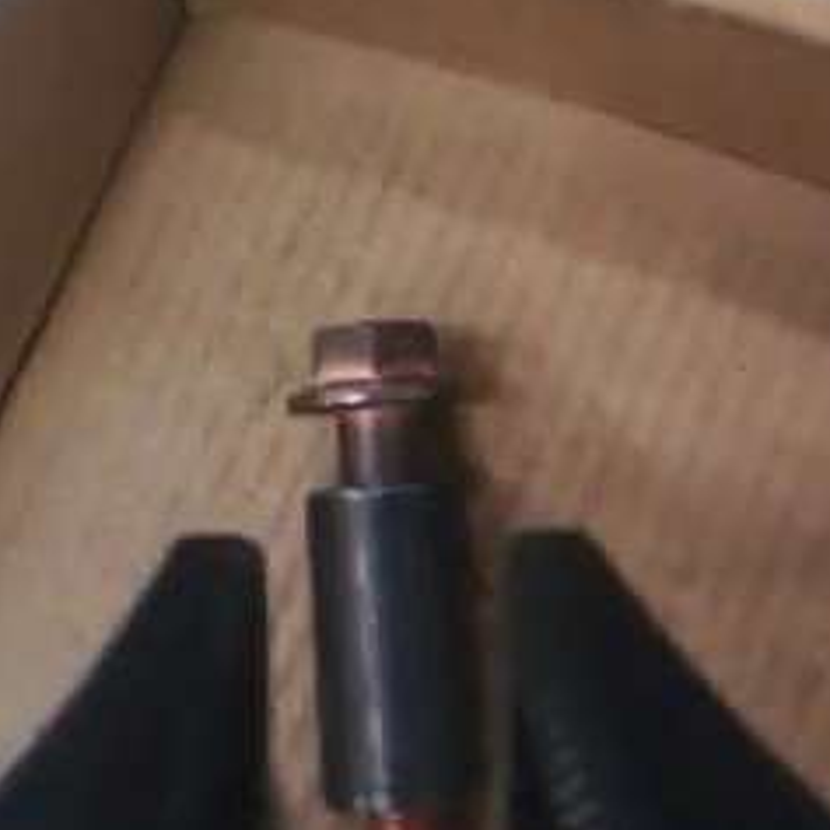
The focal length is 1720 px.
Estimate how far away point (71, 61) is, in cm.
22.2
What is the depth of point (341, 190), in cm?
22.1
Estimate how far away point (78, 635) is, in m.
0.213
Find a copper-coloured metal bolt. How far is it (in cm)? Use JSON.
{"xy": [393, 572], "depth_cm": 19.3}
